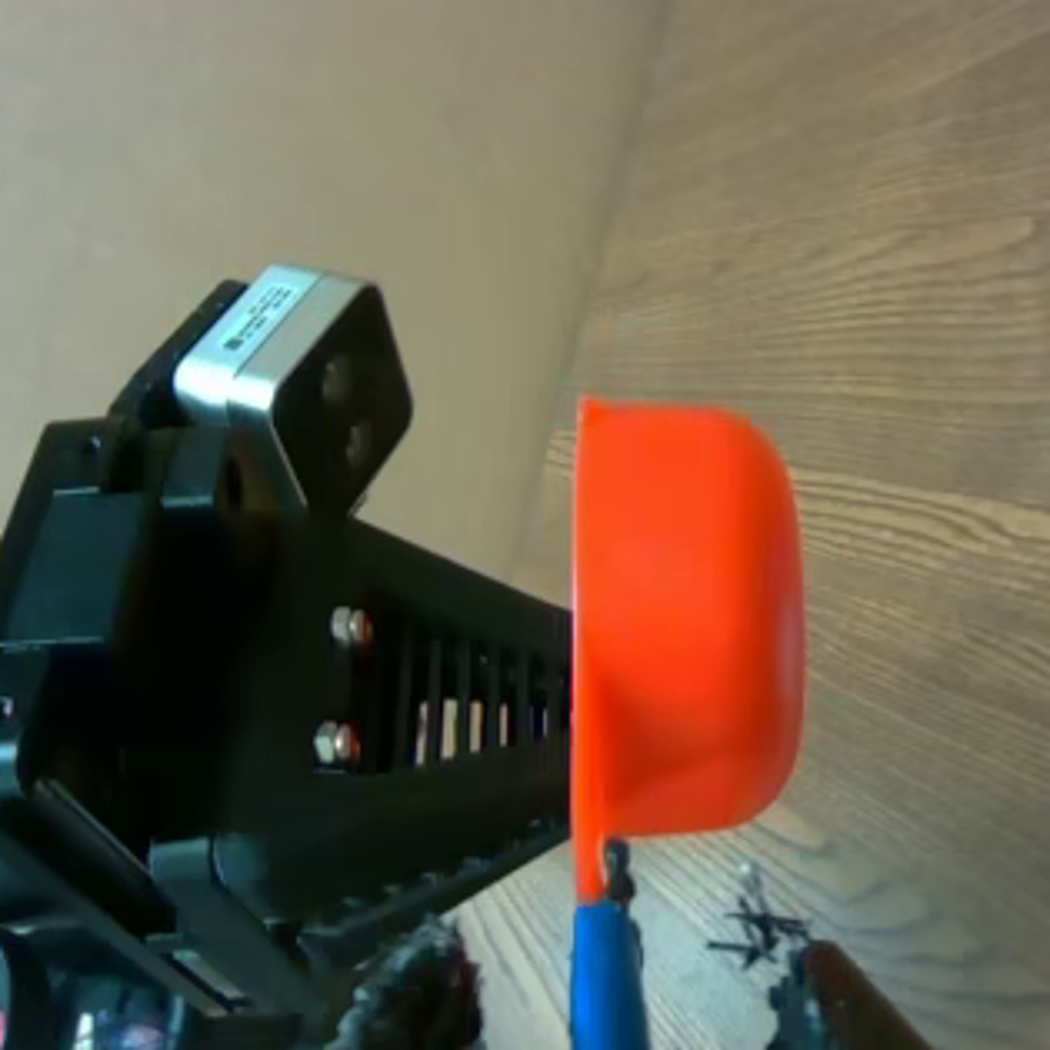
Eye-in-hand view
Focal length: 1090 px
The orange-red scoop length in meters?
approx. 0.056 m
